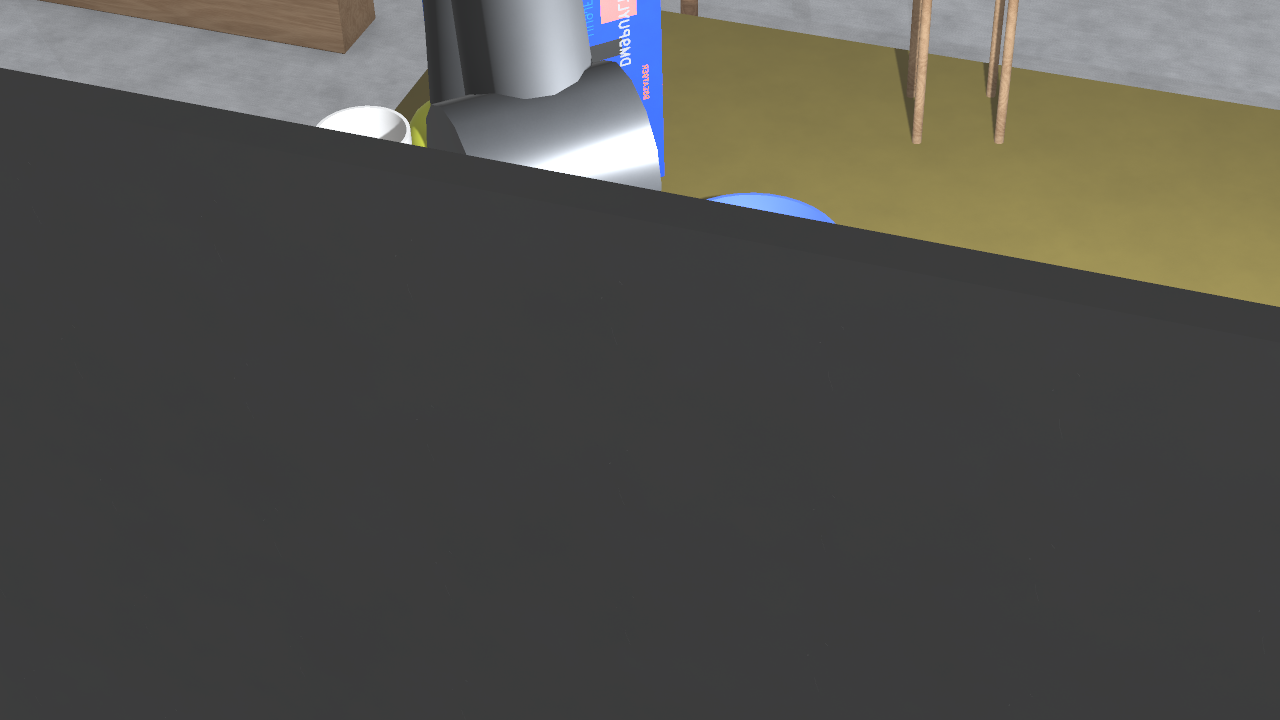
In this picture, how far from the camera is the surface at (917, 60)? In meters, please.
Answer:
1.81 m
In this picture, how far from the camera is the surface at (479, 150)? In meters, please.
Answer:
0.98 m
In this picture, how far from the camera is the surface at (1018, 56)? In meters, please.
Answer:
3.22 m
In this picture, how far from the camera is the surface at (406, 132)? In meters, please.
Answer:
1.67 m
